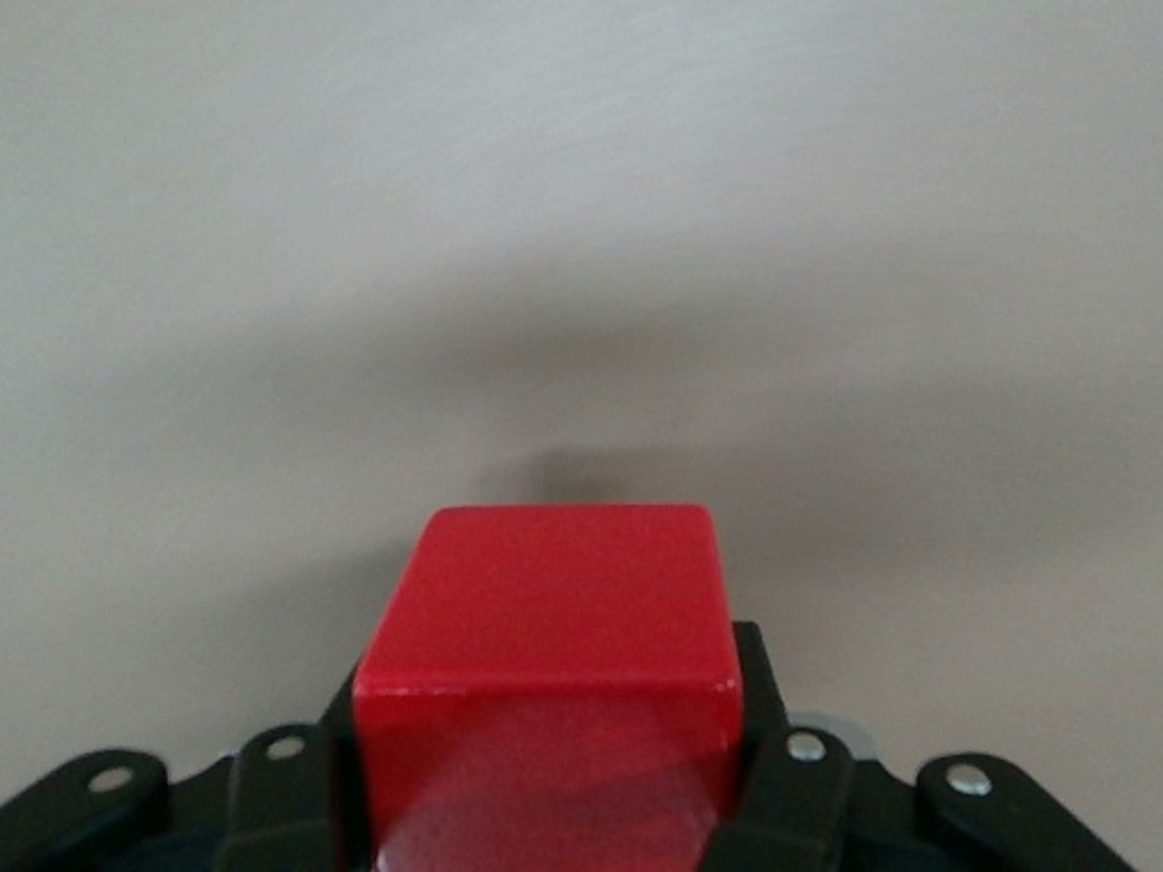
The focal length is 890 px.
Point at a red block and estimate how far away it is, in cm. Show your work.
Position in the image: (549, 698)
Edges: (354, 688), (742, 688)
Apparent span = 742 - 354 = 388 px
Actual span ~ 4.9 cm
Depth = focal length * actual span / apparent span = 890 * 4.9 / 388 = 11.2 cm
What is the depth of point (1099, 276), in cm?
22.1
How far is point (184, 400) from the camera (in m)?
0.21
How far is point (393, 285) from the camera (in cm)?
21.1
